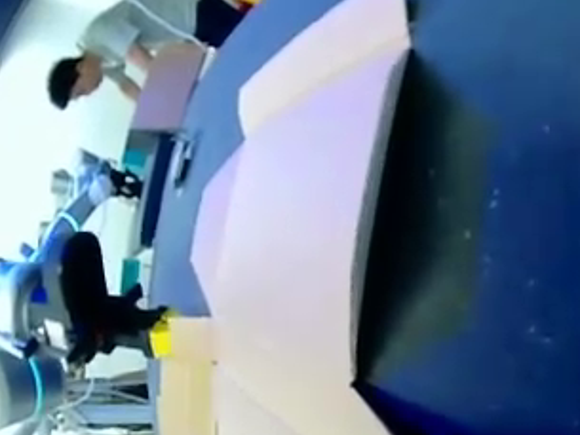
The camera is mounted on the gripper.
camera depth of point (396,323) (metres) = 0.126
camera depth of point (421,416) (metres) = 0.107
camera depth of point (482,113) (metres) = 0.113
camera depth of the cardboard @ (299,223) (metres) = 0.201
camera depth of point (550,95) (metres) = 0.091
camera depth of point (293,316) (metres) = 0.190
